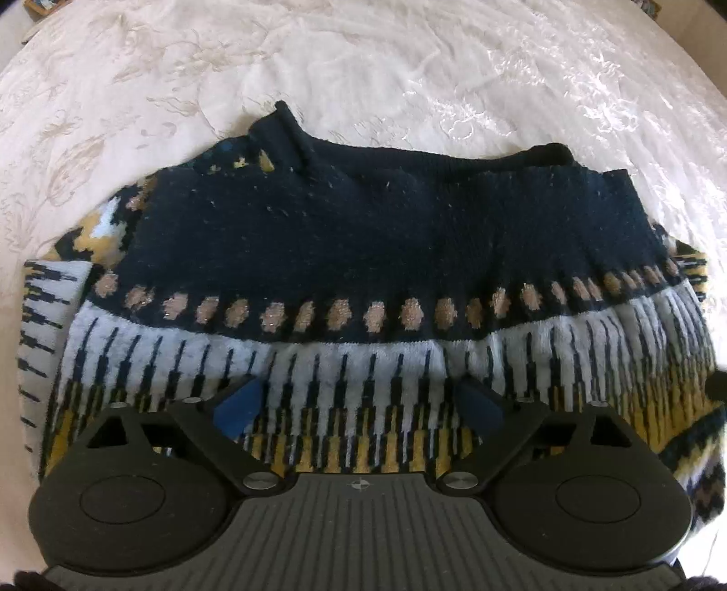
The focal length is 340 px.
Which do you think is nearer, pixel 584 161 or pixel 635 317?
pixel 635 317

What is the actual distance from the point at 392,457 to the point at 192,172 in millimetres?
158

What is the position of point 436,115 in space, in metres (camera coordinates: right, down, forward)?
(0.046, -0.118, 0.180)

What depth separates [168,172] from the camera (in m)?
0.141

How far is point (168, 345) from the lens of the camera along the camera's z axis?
0.124 meters

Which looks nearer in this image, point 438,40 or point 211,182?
point 211,182

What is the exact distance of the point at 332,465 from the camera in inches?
4.69

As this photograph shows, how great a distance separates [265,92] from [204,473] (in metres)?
0.205

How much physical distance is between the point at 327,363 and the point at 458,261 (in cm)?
7.1

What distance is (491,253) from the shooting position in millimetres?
144

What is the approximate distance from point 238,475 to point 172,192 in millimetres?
134

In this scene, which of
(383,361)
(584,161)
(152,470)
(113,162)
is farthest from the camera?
(584,161)

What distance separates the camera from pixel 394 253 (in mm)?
145

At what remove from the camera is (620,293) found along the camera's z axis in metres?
0.134

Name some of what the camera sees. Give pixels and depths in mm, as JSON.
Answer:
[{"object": "white bedspread", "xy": [409, 68], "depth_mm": 192}, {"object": "small knitted sweater", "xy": [363, 237], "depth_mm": 145}]

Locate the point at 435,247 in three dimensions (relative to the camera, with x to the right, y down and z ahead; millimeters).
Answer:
(33, -27, 147)

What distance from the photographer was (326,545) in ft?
0.150

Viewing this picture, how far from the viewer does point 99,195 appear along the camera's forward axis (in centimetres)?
14.2
